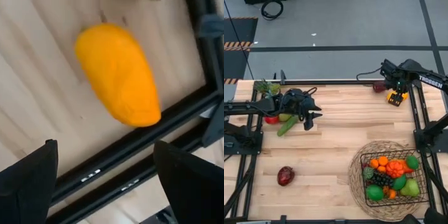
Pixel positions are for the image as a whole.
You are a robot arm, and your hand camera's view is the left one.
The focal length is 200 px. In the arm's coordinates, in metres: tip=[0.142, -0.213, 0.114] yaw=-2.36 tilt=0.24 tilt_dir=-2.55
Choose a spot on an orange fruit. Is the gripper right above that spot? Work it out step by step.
Orange fruit: at (119, 74)
Going straight down, the gripper lands at: (73, 86)
Error right in the image ≈ 0.035 m
Error up in the image ≈ 0.021 m
Image right, in the arm's axes = (cos(yaw), sin(yaw)) = (cos(-2.36), sin(-2.36)) = (-0.710, -0.704)
Image up, in the arm's axes = (-sin(yaw), cos(yaw)) = (0.704, -0.710)
Move = error right × image right + error up × image up = 0.035 × (-0.710, -0.704) + 0.021 × (0.704, -0.710) = (-0.010, -0.040) m
Target = tip + move = (0.142, -0.213) + (-0.010, -0.040) = (0.132, -0.253) m
Distance to move = √((-0.010)² + (-0.040)²) = 0.041 m
Lined up (within 0.02 m)? 0.041 ≥ 0.02, so no
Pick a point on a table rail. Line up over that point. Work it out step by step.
Table rail: at (126, 146)
Going straight down, the gripper lands at: (73, 86)
Error right in the image ≈ 0.063 m
Error up in the image ≈ -0.078 m
Image right, in the arm's axes = (cos(yaw), sin(yaw)) = (cos(-2.36), sin(-2.36)) = (-0.710, -0.704)
Image up, in the arm's axes = (-sin(yaw), cos(yaw)) = (0.704, -0.710)
Move = error right × image right + error up × image up = 0.063 × (-0.710, -0.704) + (-0.078) × (0.704, -0.710) = (-0.100, 0.011) m
Target = tip + move = (0.142, -0.213) + (-0.100, 0.011) = (0.042, -0.202) m
Distance to move = √((-0.100)² + 0.011²) = 0.101 m
Lined up before the move (within 0.02 m)? 0.101 ≥ 0.02, so no
